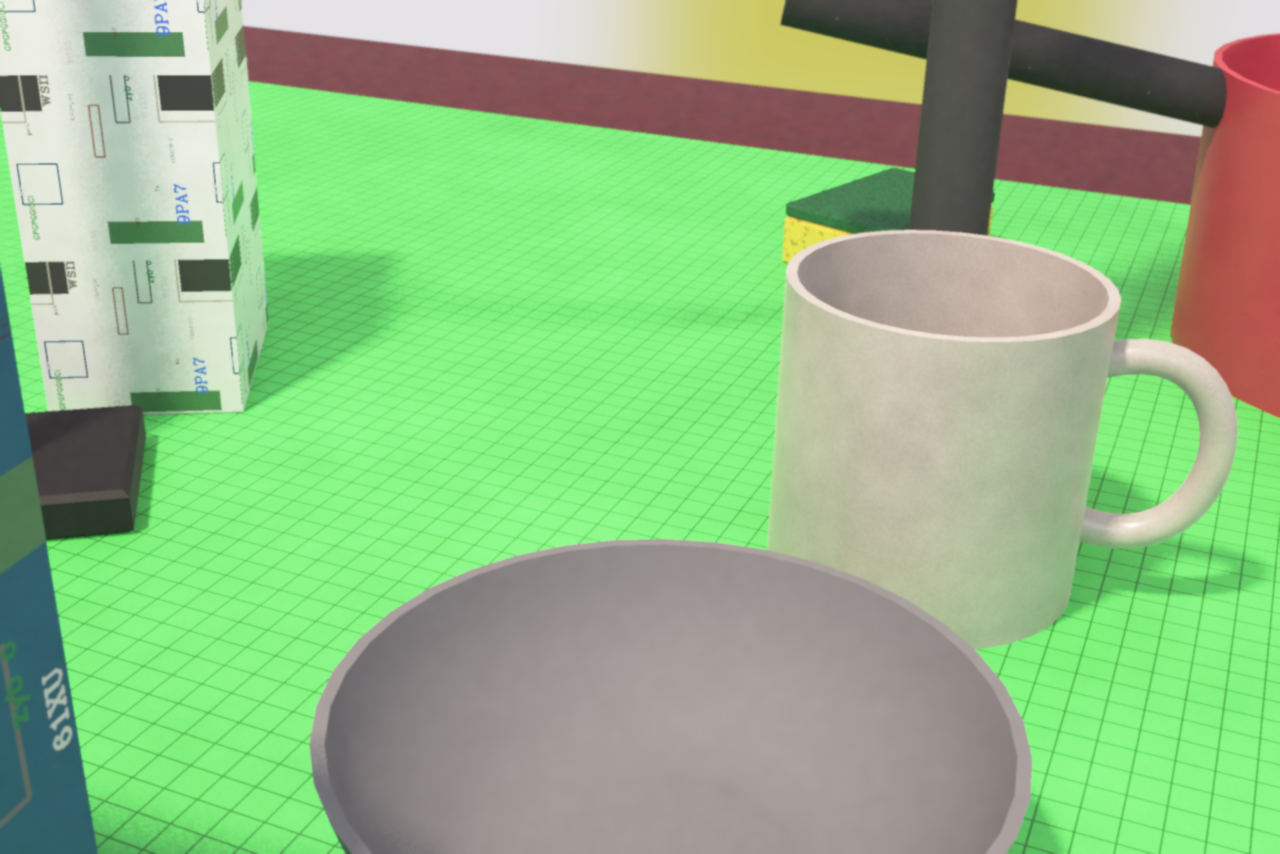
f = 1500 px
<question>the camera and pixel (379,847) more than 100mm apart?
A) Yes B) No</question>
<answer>A) Yes</answer>
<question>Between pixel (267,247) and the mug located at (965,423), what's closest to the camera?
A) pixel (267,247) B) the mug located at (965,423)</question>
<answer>B) the mug located at (965,423)</answer>
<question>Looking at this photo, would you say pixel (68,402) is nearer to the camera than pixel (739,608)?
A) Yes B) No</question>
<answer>B) No</answer>
